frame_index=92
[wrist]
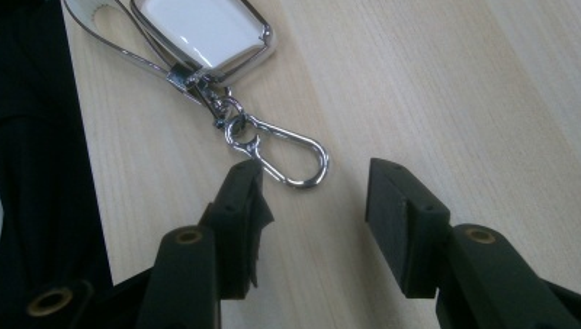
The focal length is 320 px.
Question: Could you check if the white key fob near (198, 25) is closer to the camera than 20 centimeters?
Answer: yes

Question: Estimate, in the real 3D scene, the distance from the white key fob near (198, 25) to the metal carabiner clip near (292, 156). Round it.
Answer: Between the white key fob near (198, 25) and the metal carabiner clip near (292, 156), the distance is 7 centimeters.

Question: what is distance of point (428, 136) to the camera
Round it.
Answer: The distance from the camera to point (428, 136) is 12 centimeters.

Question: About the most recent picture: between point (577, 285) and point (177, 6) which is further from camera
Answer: In terms of distance to the camera, between point (577, 285) and point (177, 6) the larger belongs to point (177, 6).

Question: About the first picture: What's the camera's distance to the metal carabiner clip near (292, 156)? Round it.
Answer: The photo places the metal carabiner clip near (292, 156) at a depth of 13 centimeters.

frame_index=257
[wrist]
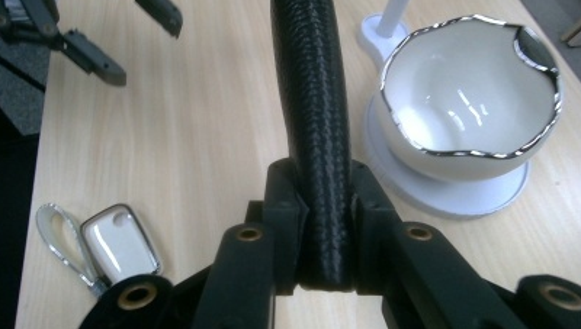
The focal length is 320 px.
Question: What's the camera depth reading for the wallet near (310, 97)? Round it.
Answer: Relative to the camera, the wallet near (310, 97) sits at a depth of 8 centimeters.

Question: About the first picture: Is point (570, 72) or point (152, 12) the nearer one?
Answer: Looking at point (570, 72) and point (152, 12), what sits nearer the lens is point (570, 72).

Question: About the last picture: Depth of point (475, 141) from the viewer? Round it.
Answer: Judging by eye, point (475, 141) is 27 centimeters from the camera.

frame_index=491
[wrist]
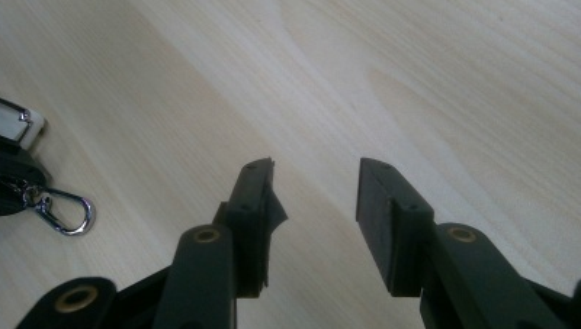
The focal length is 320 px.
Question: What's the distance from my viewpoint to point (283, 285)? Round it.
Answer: The range from the camera to point (283, 285) is 15 centimeters.

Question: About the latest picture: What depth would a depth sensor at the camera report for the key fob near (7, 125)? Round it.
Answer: The range from the camera to the key fob near (7, 125) is 18 centimeters.

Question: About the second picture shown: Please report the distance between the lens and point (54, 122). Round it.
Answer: Seen from the camera, point (54, 122) lies at a depth of 28 centimeters.

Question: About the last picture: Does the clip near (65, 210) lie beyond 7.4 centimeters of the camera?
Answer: yes

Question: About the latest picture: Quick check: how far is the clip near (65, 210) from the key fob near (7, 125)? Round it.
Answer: The direct distance between the clip near (65, 210) and the key fob near (7, 125) works out to 7 centimeters.

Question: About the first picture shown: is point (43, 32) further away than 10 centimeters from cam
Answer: yes

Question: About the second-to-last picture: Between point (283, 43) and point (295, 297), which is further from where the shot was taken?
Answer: Of point (295, 297) and point (283, 43), the camera is farther from point (295, 297).

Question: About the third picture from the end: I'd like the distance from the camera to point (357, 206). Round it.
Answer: Looking through the camera, point (357, 206) is about 12 centimeters away.

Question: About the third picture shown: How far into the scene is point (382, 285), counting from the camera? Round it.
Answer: The distance from the camera to point (382, 285) comes out to 14 centimeters.

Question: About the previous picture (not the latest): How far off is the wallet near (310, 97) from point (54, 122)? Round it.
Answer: A string stretched from point (54, 122) to the wallet near (310, 97) would measure 30 centimeters.

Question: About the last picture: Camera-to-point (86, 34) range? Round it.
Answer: The camera depth at point (86, 34) is 20 centimeters.

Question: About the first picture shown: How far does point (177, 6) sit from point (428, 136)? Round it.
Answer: As the crow flies, point (428, 136) to point (177, 6) is 12 centimeters.

